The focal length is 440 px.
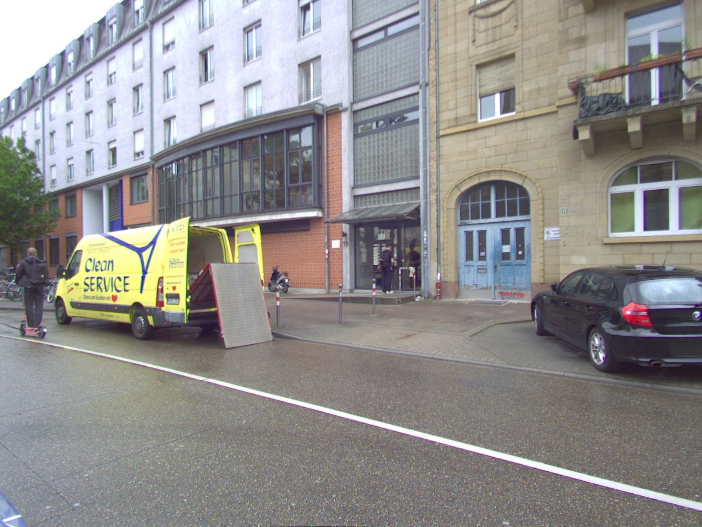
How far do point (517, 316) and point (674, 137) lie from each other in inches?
217

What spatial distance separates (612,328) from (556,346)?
1.90m

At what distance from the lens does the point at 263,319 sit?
9126 millimetres

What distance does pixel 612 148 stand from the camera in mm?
11575

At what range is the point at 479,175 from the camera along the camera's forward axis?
1397 centimetres

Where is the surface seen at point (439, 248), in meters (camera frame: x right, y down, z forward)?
(2.93, -0.49, 14.77)

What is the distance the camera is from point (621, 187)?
11.7 m

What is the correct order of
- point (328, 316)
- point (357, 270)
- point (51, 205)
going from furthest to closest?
1. point (51, 205)
2. point (357, 270)
3. point (328, 316)

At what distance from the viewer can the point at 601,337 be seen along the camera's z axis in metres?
6.49

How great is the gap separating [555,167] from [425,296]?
17.7ft

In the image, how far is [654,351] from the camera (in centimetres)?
571

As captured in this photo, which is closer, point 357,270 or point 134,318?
point 134,318

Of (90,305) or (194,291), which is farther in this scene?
(90,305)

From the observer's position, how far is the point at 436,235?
14855mm

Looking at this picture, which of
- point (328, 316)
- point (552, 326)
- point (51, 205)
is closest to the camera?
point (552, 326)

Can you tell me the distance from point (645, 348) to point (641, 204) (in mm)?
7207

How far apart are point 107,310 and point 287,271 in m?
9.54

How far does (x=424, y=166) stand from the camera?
14880 mm

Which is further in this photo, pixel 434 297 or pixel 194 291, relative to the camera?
pixel 434 297

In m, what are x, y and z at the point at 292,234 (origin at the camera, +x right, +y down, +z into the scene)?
(-2.53, -1.20, 18.76)

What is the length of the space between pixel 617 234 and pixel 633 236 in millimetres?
474

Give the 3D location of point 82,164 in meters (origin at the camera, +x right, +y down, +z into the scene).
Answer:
(-20.18, -7.24, 31.73)

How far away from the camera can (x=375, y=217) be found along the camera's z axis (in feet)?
48.7
